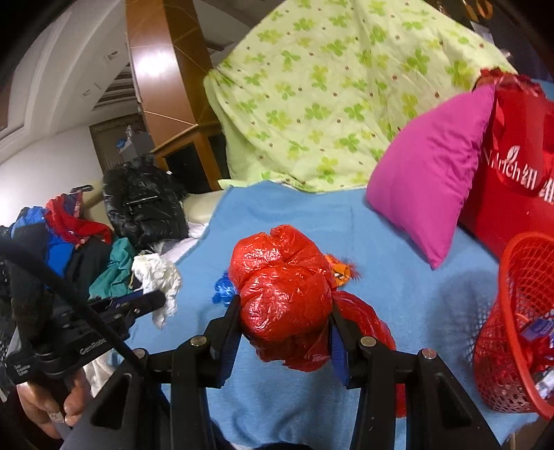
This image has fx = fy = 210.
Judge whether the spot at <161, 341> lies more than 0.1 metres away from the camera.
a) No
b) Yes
b
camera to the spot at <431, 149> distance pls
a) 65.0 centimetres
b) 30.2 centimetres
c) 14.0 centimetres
b
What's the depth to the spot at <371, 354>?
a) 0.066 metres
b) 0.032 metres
a
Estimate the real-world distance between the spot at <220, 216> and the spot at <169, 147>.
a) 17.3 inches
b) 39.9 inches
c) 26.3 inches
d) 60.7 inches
c
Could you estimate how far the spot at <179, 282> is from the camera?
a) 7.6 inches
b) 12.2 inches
a
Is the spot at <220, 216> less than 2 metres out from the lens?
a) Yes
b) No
a
